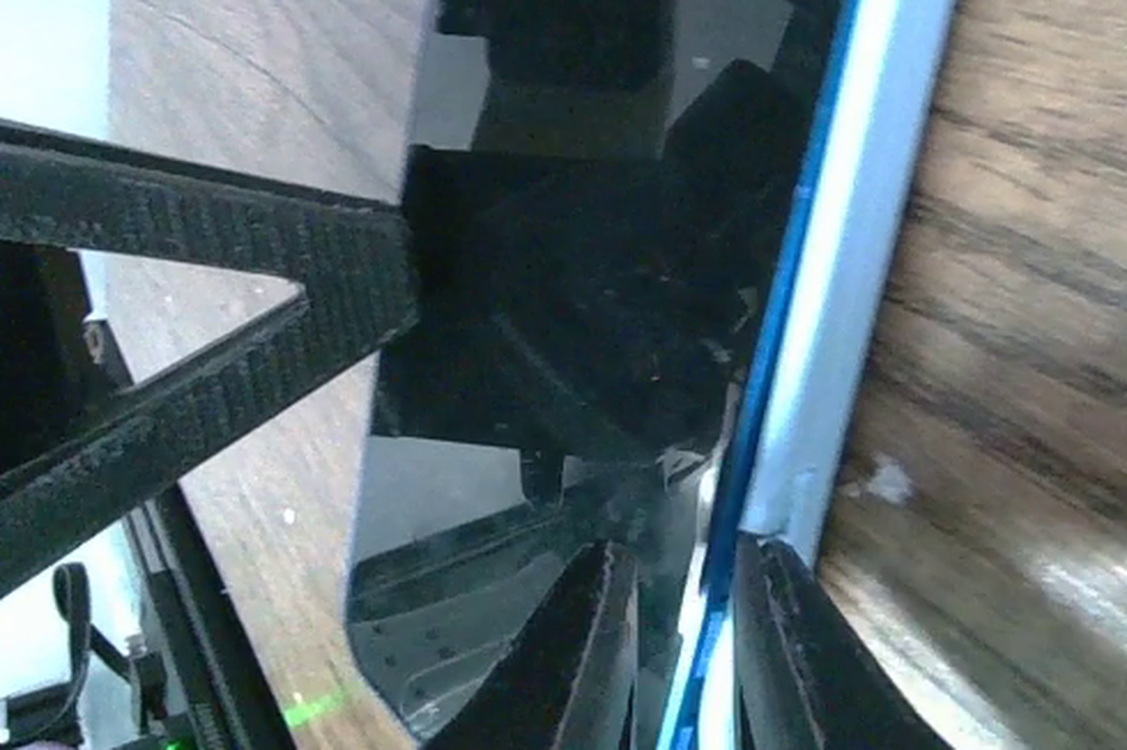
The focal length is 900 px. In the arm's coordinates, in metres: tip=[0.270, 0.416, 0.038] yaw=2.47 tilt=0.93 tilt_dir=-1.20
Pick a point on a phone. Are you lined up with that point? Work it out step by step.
Phone: pixel (652, 93)
Where the gripper would land, going straight down: (709, 587)
Error right in the image ≈ -0.007 m
Error up in the image ≈ 0.054 m
Image right, in the arm's axes = (cos(yaw), sin(yaw)) = (cos(2.47), sin(2.47)) = (-0.783, 0.622)
Image up, in the arm's axes = (-sin(yaw), cos(yaw)) = (-0.622, -0.783)
Move = error right × image right + error up × image up = -0.007 × (-0.783, 0.622) + 0.054 × (-0.622, -0.783) = (-0.028, -0.047) m
Goal = tip + move = (0.270, 0.416) + (-0.028, -0.047) = (0.242, 0.369) m
Length of the move = √((-0.028)² + (-0.047)²) = 0.055 m
Lined up (within 0.02 m)? 0.055 ≥ 0.02, so no
